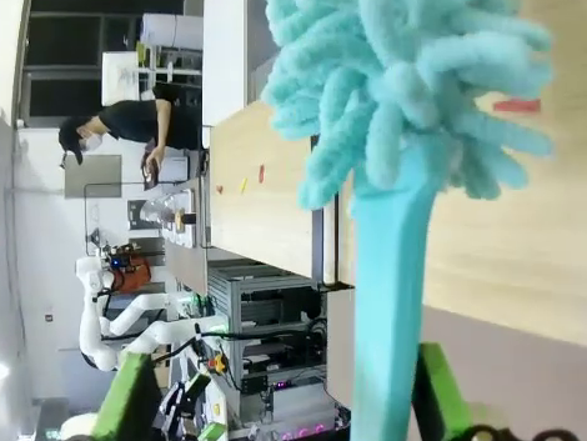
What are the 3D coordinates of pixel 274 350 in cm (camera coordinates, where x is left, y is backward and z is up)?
(11.8, -275.6, -81.5)

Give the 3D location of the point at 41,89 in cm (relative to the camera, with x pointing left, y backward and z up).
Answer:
(349.6, -545.8, 186.1)

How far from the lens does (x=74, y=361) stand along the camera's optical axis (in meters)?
5.503

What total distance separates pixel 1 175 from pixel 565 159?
233.70 inches

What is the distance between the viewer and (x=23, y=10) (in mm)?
4990

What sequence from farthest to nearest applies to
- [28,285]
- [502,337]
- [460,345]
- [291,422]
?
[28,285] > [291,422] > [460,345] > [502,337]

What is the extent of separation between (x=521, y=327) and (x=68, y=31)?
6828mm

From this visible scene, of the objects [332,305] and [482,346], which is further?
[332,305]

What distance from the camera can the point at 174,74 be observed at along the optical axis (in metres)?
4.702

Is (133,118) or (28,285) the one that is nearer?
(133,118)

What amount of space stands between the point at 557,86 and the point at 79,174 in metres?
6.416

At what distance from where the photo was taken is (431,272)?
28.0cm

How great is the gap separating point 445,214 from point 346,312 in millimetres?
768

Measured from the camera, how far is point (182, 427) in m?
0.577

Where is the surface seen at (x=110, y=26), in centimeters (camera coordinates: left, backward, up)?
(261.2, -575.2, 282.0)

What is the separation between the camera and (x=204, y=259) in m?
2.216

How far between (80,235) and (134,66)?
2571mm

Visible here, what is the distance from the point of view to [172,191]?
2538mm

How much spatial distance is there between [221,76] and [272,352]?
1.723 metres

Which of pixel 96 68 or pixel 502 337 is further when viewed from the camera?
pixel 96 68

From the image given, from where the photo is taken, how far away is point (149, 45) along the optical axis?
4.602m

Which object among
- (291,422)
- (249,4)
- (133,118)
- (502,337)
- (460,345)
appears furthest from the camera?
(291,422)

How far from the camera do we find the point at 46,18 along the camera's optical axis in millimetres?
5338
